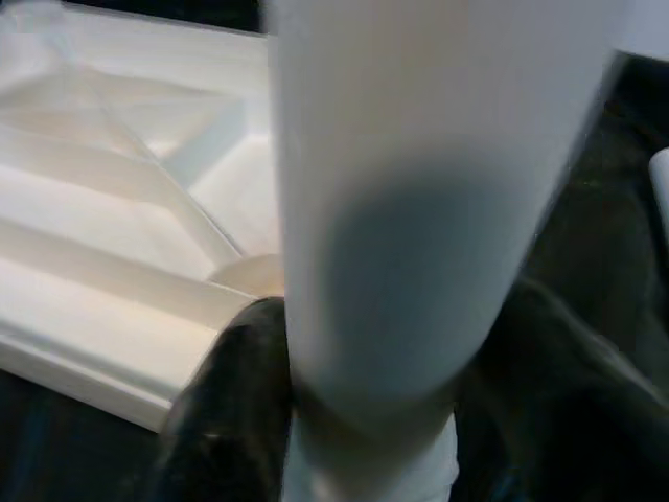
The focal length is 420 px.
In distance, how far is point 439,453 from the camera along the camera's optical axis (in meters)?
0.082

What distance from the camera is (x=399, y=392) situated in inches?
2.53

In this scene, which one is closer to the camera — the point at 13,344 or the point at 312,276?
the point at 312,276

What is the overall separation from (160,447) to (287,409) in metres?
0.019

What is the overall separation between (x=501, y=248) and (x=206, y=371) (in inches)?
1.78

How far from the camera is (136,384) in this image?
0.481 feet

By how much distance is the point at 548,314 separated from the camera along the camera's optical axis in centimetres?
6.4

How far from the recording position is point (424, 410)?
7.0cm

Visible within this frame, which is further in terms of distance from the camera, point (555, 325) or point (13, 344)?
point (13, 344)

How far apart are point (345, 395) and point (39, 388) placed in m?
0.157

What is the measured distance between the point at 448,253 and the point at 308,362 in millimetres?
28

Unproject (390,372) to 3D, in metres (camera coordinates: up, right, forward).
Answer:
(-0.019, 0.008, 0.062)

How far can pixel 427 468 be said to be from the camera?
8.2 cm

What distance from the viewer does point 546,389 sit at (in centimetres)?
6.0

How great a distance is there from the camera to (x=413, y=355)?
0.060 metres

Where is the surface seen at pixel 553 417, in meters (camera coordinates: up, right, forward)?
(-0.024, 0.031, 0.059)

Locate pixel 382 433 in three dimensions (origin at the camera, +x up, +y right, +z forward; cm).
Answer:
(-3.1, 0.8, 7.1)

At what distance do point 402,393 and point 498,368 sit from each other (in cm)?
1.5

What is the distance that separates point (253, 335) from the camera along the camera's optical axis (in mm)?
67

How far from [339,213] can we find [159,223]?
0.179 m
